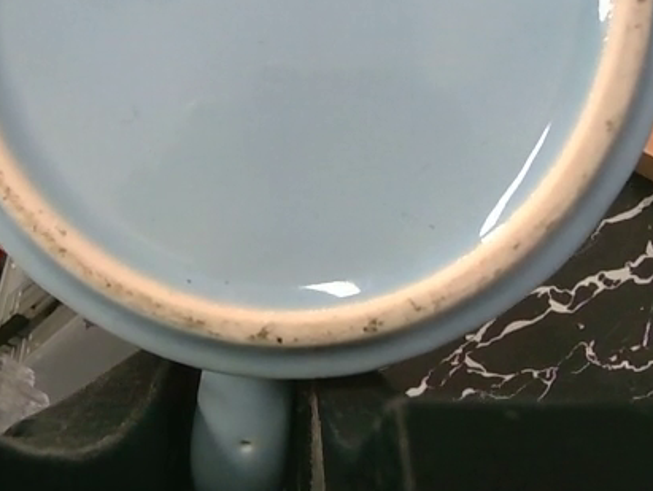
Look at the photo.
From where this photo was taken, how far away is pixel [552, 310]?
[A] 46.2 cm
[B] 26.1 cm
[A]
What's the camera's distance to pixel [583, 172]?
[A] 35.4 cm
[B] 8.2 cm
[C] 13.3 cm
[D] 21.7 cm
[B]
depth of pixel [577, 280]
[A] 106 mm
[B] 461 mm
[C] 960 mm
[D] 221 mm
[B]
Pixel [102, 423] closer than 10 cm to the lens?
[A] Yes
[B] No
[A]
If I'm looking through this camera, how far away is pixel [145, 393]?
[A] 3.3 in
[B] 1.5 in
[A]
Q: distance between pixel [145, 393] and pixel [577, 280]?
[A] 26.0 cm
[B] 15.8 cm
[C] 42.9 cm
[C]
